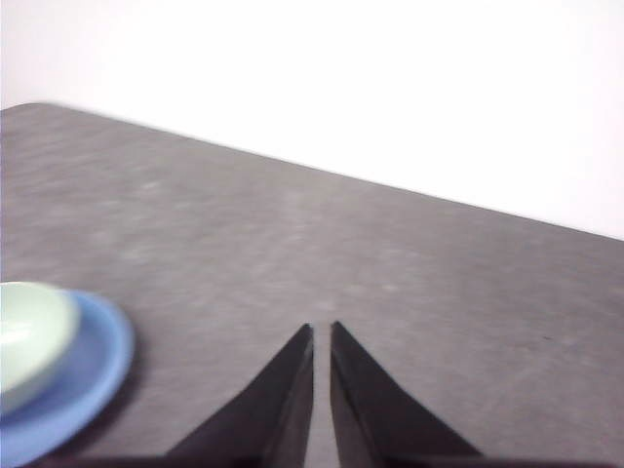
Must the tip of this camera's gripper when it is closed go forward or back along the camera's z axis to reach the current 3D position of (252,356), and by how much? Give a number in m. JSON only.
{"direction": "forward", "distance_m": 0.316}

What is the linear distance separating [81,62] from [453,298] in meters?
0.828

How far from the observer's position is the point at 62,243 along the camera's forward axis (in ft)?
1.817

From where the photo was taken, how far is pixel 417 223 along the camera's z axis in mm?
688

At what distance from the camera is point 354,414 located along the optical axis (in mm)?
82

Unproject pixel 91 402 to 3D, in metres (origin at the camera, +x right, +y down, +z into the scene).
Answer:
(-0.192, 0.142, 0.371)

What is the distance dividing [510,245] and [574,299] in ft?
0.404

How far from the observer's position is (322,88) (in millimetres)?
746

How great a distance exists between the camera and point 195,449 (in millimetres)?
68

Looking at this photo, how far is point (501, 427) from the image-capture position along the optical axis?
1.331 feet

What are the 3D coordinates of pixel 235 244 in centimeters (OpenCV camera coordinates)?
(-11.4, 1.6, 59.1)

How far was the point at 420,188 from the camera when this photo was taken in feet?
2.551

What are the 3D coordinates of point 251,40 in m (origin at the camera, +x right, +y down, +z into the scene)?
(-0.116, -0.326, 0.747)

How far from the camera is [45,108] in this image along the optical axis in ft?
2.958

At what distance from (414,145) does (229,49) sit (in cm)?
36.1

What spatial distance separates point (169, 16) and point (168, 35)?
0.107 feet

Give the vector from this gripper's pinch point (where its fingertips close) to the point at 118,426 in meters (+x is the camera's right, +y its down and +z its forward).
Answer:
(-0.167, 0.130, 0.241)

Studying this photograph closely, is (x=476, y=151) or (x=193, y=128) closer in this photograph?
(x=476, y=151)

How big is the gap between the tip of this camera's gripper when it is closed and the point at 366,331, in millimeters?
374

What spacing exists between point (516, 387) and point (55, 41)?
0.986m

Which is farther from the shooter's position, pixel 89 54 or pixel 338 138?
pixel 89 54

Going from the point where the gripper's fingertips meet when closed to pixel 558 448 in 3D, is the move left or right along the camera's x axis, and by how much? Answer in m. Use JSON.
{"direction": "right", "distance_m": 0.212}

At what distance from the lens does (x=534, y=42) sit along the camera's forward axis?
62.1 centimetres

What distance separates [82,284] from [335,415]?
0.473 metres

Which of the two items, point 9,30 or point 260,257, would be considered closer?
point 260,257

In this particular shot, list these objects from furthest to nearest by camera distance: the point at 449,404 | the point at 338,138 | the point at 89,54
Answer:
the point at 89,54
the point at 338,138
the point at 449,404

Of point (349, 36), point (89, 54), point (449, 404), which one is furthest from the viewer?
point (89, 54)
